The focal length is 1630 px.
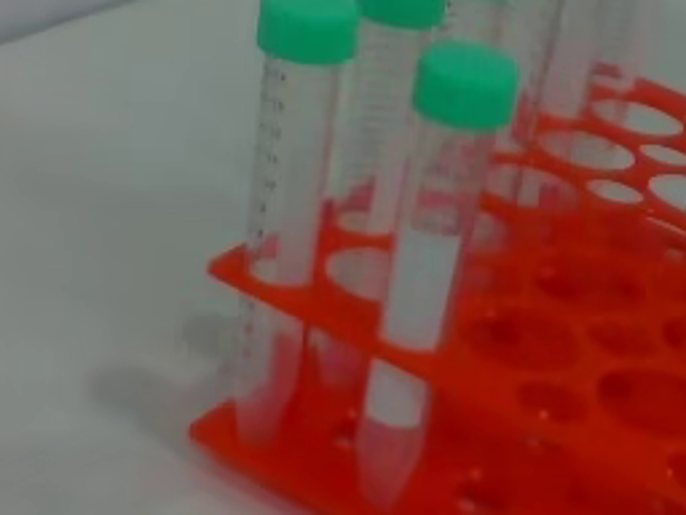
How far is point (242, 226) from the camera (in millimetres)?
502

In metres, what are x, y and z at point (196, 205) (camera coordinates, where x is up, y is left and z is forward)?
(0.016, 0.045, 0.510)

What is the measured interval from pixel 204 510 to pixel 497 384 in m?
0.079

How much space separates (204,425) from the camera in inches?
15.52

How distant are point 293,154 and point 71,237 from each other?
0.143 metres

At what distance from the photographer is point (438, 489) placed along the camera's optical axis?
0.387 m

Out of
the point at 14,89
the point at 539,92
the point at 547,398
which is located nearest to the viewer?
the point at 547,398

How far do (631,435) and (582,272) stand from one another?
0.078m

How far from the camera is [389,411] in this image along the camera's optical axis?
363 mm

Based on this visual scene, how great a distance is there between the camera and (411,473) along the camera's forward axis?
1.239ft

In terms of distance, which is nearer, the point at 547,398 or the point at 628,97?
the point at 547,398

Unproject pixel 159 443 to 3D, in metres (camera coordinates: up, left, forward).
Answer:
(-0.045, 0.045, 0.399)

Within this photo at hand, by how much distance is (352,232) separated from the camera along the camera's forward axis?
378 mm

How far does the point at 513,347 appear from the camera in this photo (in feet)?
1.229

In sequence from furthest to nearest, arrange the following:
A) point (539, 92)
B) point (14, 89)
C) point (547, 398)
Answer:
point (14, 89), point (539, 92), point (547, 398)

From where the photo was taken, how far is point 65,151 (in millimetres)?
524

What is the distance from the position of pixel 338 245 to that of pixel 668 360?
0.264 ft

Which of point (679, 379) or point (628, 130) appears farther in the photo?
point (628, 130)

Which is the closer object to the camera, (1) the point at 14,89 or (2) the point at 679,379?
(2) the point at 679,379

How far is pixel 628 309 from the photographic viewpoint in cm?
39.3

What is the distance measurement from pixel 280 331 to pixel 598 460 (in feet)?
0.278

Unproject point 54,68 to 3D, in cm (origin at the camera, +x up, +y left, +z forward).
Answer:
(6.4, 9.8, 57.6)

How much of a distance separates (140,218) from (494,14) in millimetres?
143
